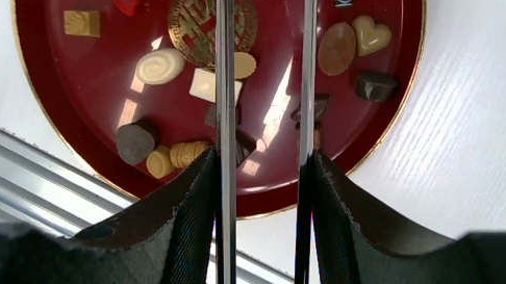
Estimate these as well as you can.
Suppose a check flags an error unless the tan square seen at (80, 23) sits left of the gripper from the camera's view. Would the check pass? yes
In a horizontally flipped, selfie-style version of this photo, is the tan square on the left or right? right
